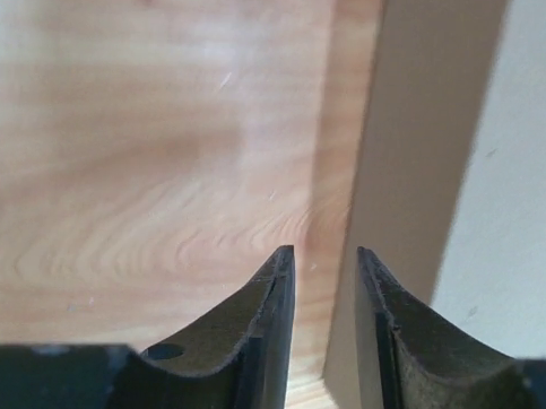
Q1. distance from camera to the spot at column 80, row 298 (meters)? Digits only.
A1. 0.183

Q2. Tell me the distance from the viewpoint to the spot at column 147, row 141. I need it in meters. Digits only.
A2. 0.167

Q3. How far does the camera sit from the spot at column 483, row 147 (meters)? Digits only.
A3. 0.147

